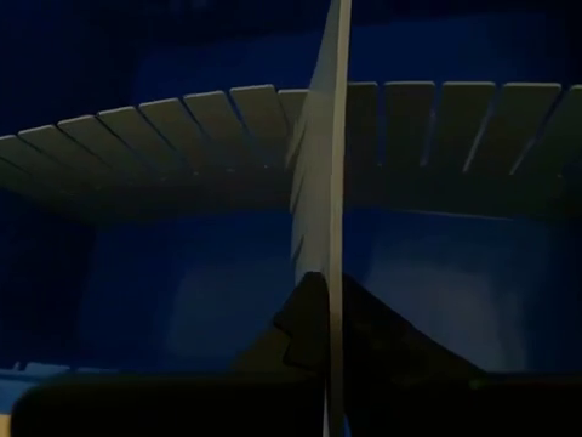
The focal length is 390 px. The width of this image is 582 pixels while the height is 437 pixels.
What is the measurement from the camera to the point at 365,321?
0.08m

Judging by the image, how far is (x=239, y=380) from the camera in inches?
1.37

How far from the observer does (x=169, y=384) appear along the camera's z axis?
3.5cm

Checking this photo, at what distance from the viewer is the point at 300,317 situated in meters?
0.08

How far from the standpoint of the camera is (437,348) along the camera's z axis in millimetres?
65

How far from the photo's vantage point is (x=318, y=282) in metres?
0.10

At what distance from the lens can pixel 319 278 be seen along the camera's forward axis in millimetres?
98

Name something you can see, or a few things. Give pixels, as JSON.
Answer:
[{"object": "long divider", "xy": [209, 140]}]

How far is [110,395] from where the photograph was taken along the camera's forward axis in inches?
1.37
